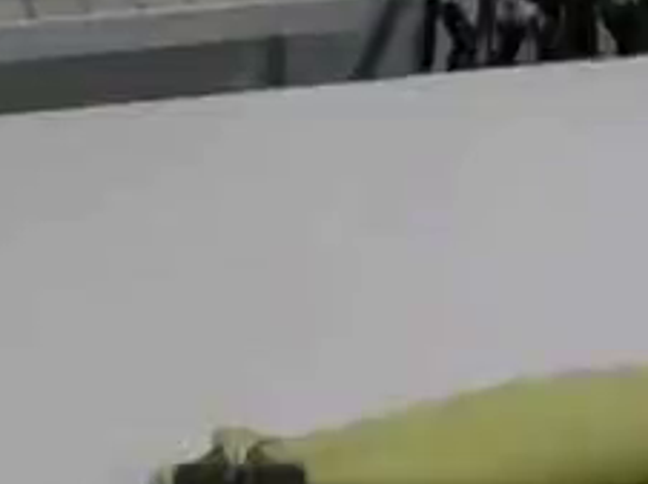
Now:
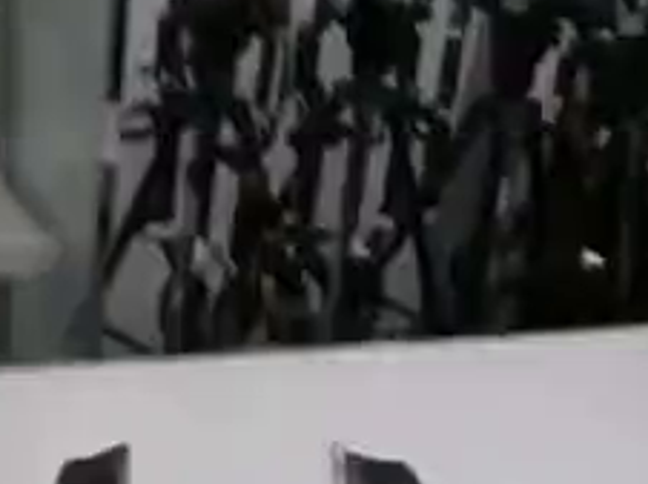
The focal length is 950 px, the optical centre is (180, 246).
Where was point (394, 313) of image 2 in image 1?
out of view
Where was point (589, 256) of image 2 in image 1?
out of view
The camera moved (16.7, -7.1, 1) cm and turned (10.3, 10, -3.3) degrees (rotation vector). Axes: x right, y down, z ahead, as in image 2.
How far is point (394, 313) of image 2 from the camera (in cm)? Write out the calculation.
Same point in image 1: out of view, so can't triangulate
Estimated depth ≈ 167.1 cm
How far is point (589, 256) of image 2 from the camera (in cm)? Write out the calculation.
Same point in image 1: out of view, so can't triangulate
Estimated depth ≈ 143.9 cm
